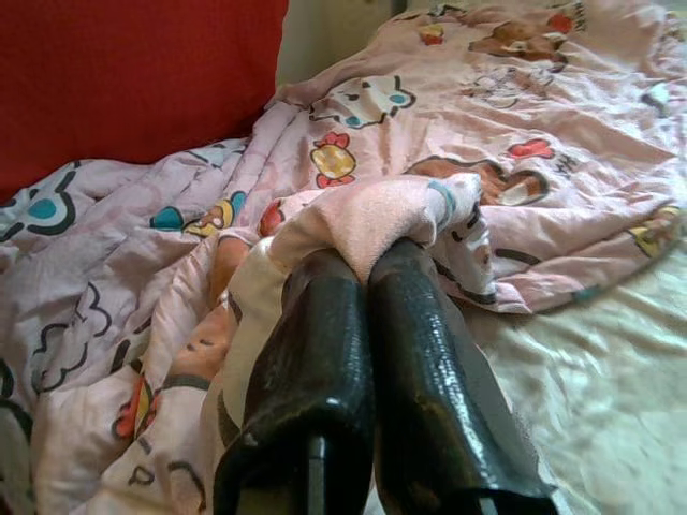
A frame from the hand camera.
(1) Compare the depth of pixel column 602, row 323 and pixel column 538, row 128. Which is farther?
Solution: pixel column 538, row 128
(2) Could you estimate how far pixel column 85, row 374 is from the camera?
Solution: 412 mm
(3) Pixel column 191, row 307 is how far from the camera?
Solution: 419 mm
(4) If I'm looking through this camera, how far away is pixel column 500, row 244?
Solution: 479 mm
(5) camera to pixel column 574, row 124 distance pls
Solution: 662 mm
(6) How far is pixel column 128, row 395 from me, looking through this camera?
Solution: 386 mm
